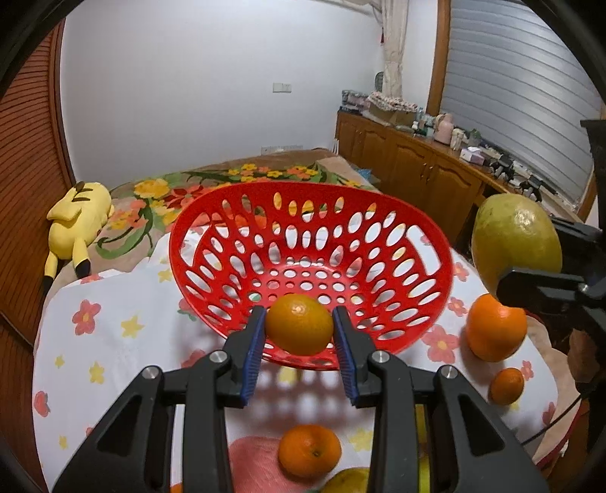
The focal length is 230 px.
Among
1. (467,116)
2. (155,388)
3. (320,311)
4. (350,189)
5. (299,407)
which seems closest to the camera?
(155,388)

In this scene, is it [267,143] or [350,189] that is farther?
[267,143]

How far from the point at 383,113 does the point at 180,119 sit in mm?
1585

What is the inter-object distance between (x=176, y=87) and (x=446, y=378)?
2.035 m

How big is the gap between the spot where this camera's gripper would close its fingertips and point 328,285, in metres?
0.152

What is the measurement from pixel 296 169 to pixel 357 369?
4.117 ft

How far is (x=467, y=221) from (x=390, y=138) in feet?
2.734

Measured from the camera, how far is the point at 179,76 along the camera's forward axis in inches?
47.50

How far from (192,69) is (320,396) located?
202.5 centimetres

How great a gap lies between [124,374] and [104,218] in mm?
864

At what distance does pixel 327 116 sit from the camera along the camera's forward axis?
198.1 cm

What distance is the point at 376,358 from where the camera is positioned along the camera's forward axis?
2.98 inches

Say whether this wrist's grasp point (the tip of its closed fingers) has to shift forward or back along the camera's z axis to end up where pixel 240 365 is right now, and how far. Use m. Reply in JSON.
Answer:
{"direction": "back", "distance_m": 0.057}

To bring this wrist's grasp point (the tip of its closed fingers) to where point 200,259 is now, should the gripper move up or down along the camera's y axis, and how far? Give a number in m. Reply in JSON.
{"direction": "up", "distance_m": 0.028}

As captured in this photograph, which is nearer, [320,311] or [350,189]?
[320,311]

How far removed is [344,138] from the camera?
2.016 meters

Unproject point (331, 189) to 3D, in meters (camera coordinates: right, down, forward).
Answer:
(0.040, -0.081, 0.291)

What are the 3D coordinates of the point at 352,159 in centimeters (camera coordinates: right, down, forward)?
(47.7, -86.3, 201.0)

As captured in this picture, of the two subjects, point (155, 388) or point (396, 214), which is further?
point (396, 214)

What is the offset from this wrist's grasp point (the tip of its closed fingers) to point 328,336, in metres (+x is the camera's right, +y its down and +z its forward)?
(0.014, 0.007, -0.021)

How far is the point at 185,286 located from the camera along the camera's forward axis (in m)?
0.145

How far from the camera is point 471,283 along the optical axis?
11.74 inches

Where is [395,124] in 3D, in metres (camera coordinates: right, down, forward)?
(0.704, -0.949, 1.446)

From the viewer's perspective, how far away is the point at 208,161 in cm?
181.8

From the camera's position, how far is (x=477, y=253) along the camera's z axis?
0.338ft

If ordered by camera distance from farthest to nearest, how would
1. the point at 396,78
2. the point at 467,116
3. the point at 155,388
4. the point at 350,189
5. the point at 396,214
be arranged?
the point at 396,78, the point at 467,116, the point at 350,189, the point at 396,214, the point at 155,388

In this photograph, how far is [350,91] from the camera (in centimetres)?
176.4
